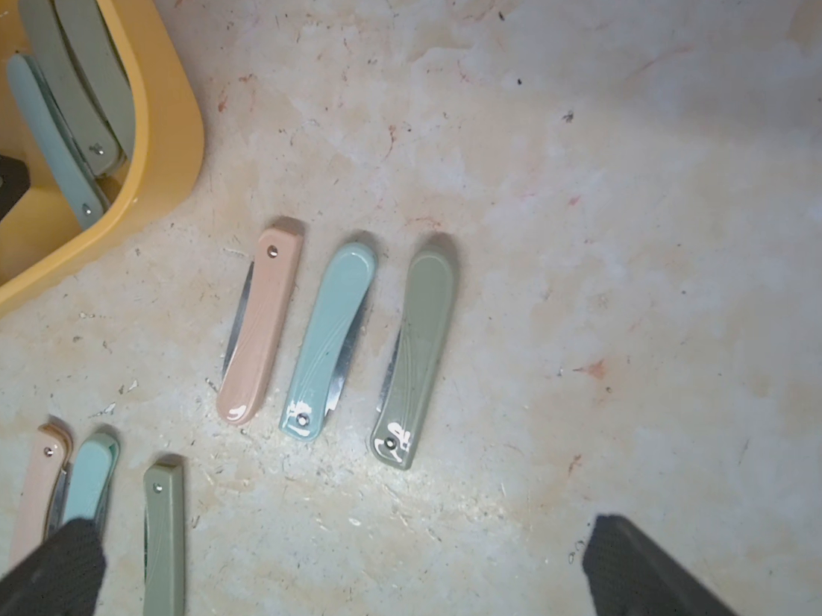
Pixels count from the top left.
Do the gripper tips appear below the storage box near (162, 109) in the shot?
Yes.
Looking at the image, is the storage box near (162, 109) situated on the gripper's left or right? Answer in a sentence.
With respect to the fingers, the storage box near (162, 109) is located on the left.
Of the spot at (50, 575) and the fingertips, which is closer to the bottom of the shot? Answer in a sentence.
The spot at (50, 575) is closer to the bottom edge than the fingertips.
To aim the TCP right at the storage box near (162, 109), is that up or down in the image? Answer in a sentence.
To line up on the storage box near (162, 109), the camera view shows the gripper should go up.
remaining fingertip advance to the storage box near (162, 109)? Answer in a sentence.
The remaining forward travel before the fingers are even with the storage box near (162, 109) is 14.2 cm.
